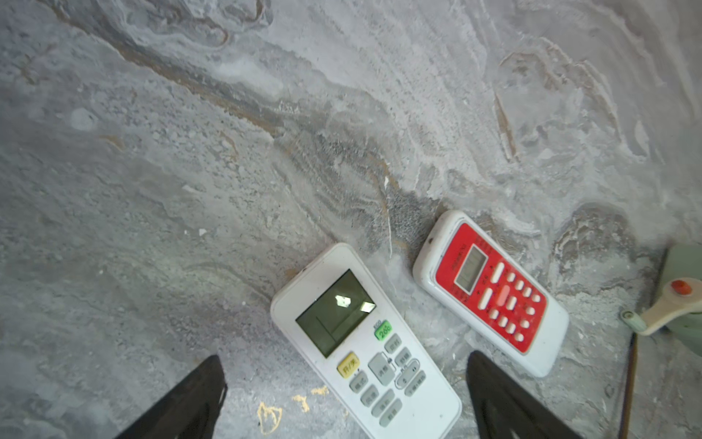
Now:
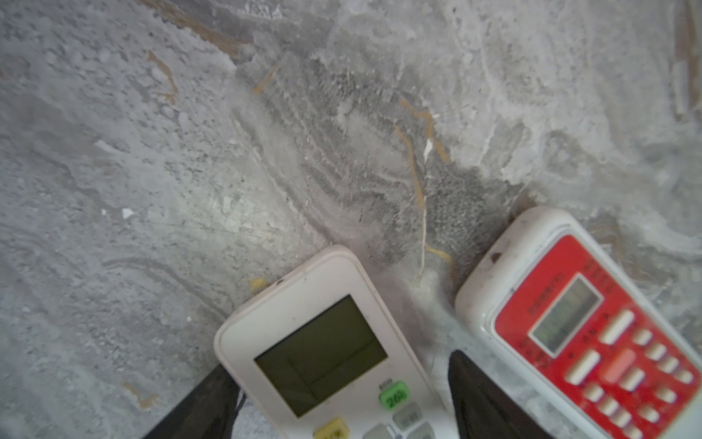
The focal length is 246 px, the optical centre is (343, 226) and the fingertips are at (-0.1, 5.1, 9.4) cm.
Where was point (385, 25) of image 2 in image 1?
[356, 116]
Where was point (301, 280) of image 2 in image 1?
[320, 263]
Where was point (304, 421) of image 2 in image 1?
[330, 359]
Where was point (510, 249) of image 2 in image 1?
[437, 234]
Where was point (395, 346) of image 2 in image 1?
[380, 298]
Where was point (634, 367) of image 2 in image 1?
[511, 295]
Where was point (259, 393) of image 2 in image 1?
[300, 344]
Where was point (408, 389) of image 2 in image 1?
[391, 324]
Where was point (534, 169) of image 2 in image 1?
[444, 190]
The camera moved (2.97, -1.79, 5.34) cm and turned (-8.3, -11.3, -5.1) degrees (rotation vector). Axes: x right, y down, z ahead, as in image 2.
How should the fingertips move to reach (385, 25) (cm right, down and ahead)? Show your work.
In image 1: (356, 116)
Lens distortion: small
Corrected for the turn = (356, 116) rotated by (8.3, 11.3, 5.1) degrees = (422, 69)
Parallax in y = 69 − 25 = 44 px
Pixels from centre = 69 − 226 = -157 px
Depth = (focal length × move down − pixels from centre × move ahead) / parallax = (246 × (-1.79) − (-157) × 5.34) / 44 = (-440.34 − (-838.38)) / 44 = 398.04 / 44 = 9.0 cm
Right of the camera ≈ 1.6 cm
Down from the camera ≈ -6.9 cm
Offset = (right, down, depth) − fingertips = (1.6, -6.9, 9.0) − (-0.1, 5.1, 9.4) = (1.7, -12.0, -0.4) cm
Would closing now pinch that exact spot? no
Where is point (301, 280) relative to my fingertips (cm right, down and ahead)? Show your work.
In image 1: (320, 263)
Lens distortion: small
Corrected for the turn = (320, 263) rotated by (8.3, 11.3, 5.1) degrees = (367, 227)
Parallax in x = 367 − 301 = 66 px
Pixels from centre = 367 − 343 = 24 px
Depth = (focal length × move right − pixels from centre × move ahead) / parallax = (246 × 2.97 − 24 × 5.34) / 66 = (730.62 − 128.16) / 66 = 602.46 / 66 = 9.1 cm
Right of the camera = (x − centre x) × depth / focal length = (301 − 343) × 9.1 / 246 = -1.6 cm
Down from the camera = (y − centre y) × depth / focal length = (280 − 226) × 9.1 / 246 = 2.0 cm
Offset = (right, down, depth) − fingertips = (-1.6, 2.0, 9.1) − (-0.1, 5.1, 9.4) = (-1.5, -3.1, -0.3) cm
Would closing now pinch that exact spot? no
